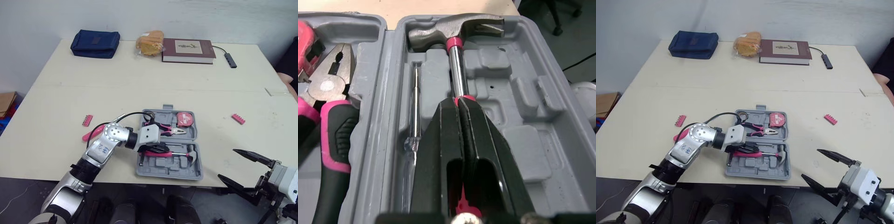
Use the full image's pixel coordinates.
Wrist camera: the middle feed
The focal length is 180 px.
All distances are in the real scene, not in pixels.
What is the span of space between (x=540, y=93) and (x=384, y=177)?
0.359 ft

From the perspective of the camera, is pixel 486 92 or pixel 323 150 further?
pixel 486 92

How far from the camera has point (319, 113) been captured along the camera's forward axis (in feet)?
0.357

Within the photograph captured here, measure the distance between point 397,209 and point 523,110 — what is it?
0.095 metres

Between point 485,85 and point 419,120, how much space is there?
0.181 feet

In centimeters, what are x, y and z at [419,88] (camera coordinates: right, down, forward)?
(-1.9, -1.5, 12.4)

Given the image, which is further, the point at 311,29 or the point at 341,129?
the point at 311,29

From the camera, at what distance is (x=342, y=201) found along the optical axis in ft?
0.276

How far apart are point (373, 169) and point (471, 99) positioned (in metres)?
0.062

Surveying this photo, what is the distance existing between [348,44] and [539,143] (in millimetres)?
150

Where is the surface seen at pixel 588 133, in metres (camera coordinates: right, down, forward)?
(0.080, 0.012, 0.102)

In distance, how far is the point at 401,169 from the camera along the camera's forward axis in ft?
0.320

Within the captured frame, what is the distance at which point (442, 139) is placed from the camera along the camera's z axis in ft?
0.217

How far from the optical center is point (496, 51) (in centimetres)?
13.8

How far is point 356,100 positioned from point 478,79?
0.084 metres

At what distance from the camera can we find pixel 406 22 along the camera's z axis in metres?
0.148

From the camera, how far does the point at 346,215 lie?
0.077 meters

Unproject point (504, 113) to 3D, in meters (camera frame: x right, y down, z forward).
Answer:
(0.039, 0.001, 0.124)

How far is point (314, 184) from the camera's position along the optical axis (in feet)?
0.322

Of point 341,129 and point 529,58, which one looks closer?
point 341,129

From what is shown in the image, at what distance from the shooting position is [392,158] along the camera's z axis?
0.297 ft
